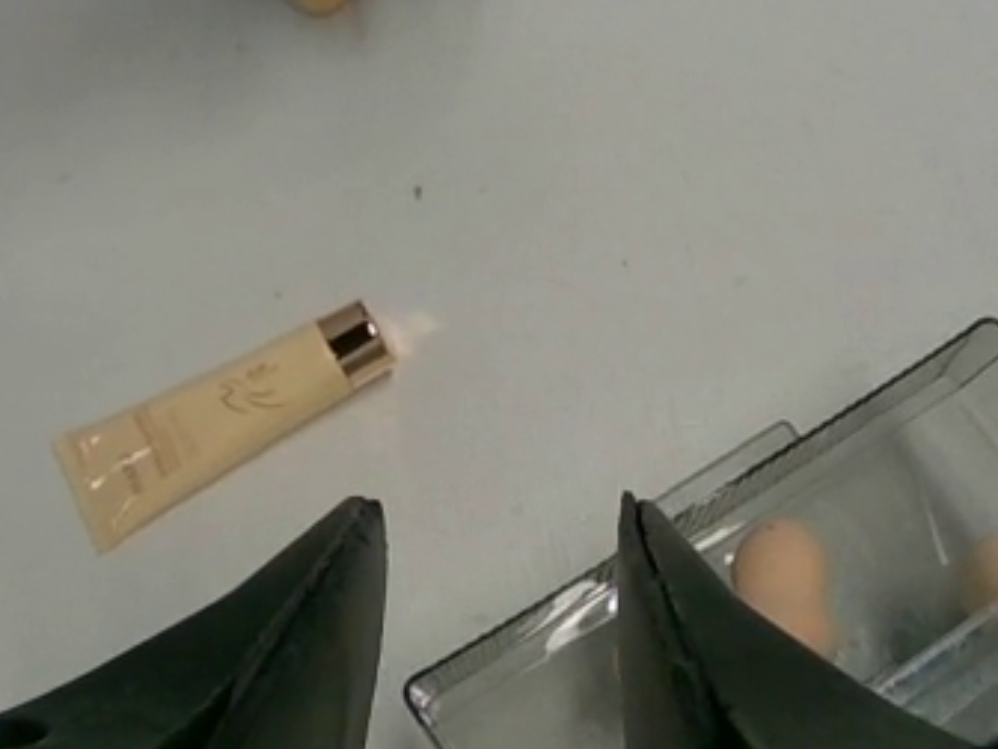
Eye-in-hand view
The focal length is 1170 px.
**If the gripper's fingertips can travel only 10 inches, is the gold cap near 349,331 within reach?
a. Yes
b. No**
b. No

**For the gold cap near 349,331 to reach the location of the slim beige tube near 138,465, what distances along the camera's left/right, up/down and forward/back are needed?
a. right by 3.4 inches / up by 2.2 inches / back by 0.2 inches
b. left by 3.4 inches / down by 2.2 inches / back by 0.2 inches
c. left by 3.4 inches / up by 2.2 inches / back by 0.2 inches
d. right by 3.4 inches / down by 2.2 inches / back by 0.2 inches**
b. left by 3.4 inches / down by 2.2 inches / back by 0.2 inches

